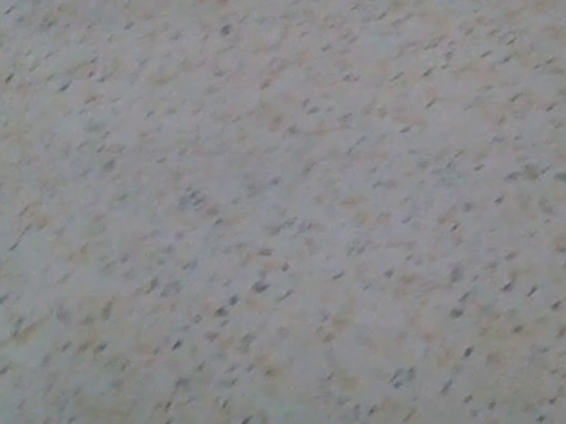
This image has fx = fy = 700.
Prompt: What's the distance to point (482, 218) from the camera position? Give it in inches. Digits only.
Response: 7.8

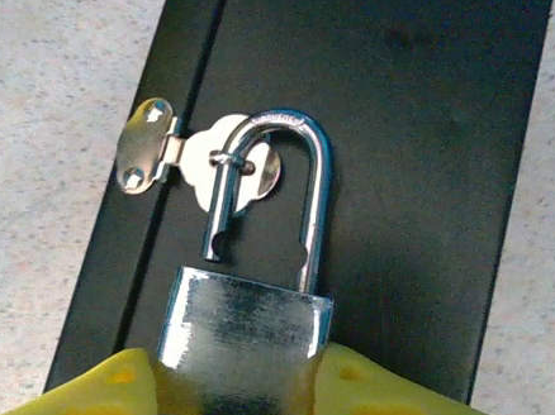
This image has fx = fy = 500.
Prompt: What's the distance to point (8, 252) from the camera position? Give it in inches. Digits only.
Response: 12.6

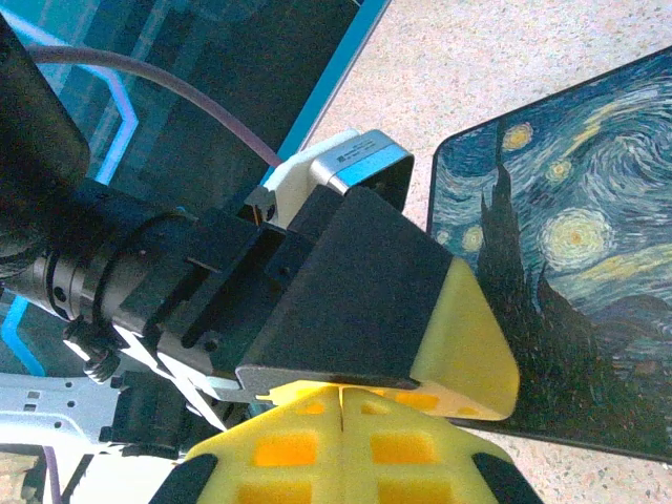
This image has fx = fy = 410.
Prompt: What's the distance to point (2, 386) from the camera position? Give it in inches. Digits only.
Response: 13.6

